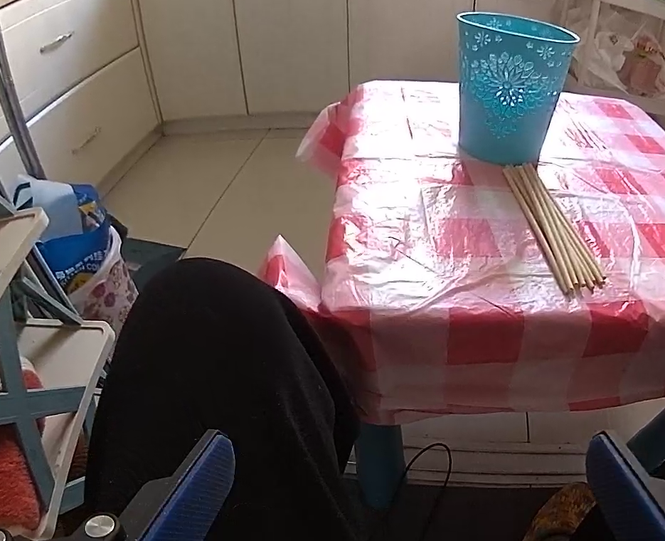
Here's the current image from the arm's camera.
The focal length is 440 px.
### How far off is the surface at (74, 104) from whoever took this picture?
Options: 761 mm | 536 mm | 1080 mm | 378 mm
1080 mm

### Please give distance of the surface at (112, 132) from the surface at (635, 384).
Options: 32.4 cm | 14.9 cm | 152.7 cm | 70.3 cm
152.7 cm

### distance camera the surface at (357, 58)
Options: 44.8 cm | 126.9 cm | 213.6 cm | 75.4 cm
126.9 cm

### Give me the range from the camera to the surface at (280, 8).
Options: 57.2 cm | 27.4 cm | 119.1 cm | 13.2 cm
119.1 cm

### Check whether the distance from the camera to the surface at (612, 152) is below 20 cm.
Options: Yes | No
No

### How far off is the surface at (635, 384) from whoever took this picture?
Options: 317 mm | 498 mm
317 mm

